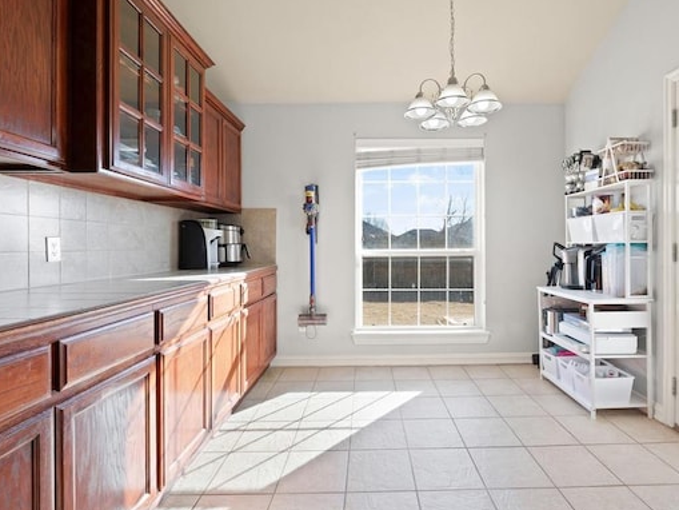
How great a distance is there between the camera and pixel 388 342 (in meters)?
3.99

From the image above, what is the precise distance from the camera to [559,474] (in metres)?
2.06

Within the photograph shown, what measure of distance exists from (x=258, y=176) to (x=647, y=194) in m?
3.02

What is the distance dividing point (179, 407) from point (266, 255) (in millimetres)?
2076

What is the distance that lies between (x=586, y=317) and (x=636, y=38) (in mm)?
1925

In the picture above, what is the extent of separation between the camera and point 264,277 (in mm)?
3612

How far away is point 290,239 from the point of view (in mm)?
4011

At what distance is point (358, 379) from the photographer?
11.8 feet

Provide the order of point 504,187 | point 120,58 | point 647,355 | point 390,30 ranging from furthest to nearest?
1. point 504,187
2. point 390,30
3. point 647,355
4. point 120,58

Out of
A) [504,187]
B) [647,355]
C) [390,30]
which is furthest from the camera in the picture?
[504,187]

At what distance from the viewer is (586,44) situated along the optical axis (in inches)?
127

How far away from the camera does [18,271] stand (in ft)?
6.35

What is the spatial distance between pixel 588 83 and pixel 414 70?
1.42 meters

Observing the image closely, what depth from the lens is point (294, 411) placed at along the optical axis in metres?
2.97

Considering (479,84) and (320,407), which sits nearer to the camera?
(320,407)

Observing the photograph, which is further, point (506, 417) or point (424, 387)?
point (424, 387)

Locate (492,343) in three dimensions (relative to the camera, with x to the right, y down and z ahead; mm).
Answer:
(1402, 808, 3944)

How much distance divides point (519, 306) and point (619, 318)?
122 centimetres

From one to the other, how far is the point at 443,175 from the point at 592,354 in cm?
200

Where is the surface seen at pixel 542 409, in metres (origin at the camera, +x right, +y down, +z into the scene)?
(1.36, 1.03, 2.87)

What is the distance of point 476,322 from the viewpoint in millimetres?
4017

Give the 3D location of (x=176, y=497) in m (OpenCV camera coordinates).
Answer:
(-0.71, 1.06, 2.02)

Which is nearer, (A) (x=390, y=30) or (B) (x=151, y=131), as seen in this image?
(B) (x=151, y=131)
